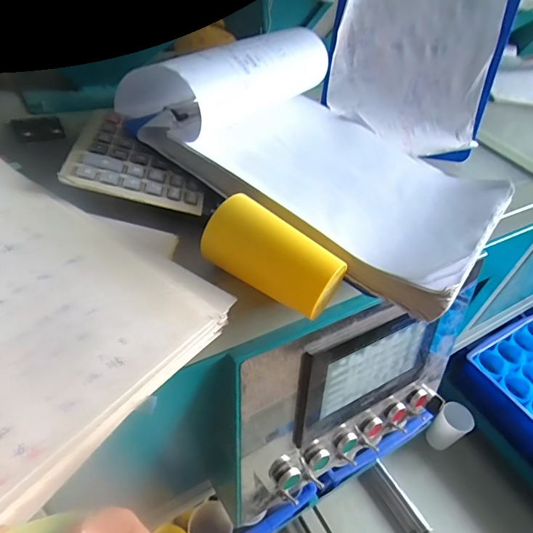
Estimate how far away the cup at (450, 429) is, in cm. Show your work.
Edges: (426, 440), (468, 409)
Physical size ≈ 10.8 cm
Apparent size = √((468 − 426)² + (440 − 409)²) = 52 px
Focal length ≈ 410 px
Depth = focal length × physical size / apparent size = 410 × 10.8 / 52 = 85.2 cm
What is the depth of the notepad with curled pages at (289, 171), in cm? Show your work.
Edges: (127, 74), (458, 293)
Physical size ≈ 39.5 cm
Apparent size = √((458 − 127)² + (293 − 74)²) = 397 px
Depth = focal length × physical size / apparent size = 410 × 39.5 / 397 = 40.8 cm
